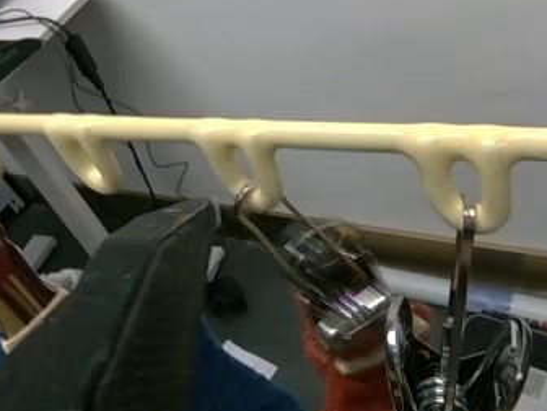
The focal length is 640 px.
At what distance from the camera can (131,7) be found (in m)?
1.030

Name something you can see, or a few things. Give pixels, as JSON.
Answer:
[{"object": "clip", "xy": [438, 410]}]

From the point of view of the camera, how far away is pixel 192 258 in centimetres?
9.5

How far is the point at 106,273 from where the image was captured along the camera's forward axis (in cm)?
8.1

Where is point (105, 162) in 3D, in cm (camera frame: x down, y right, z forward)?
(-1.0, -3.6, 14.0)

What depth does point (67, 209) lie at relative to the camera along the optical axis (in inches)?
43.40

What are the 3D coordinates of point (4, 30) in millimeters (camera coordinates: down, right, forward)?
(-263, -400, 975)

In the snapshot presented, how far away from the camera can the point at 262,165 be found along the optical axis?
0.120 metres

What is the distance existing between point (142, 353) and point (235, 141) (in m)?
0.053

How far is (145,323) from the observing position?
0.250 feet

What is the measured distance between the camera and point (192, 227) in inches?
3.81

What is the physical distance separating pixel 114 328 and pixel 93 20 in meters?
1.112

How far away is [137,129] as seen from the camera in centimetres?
13.4
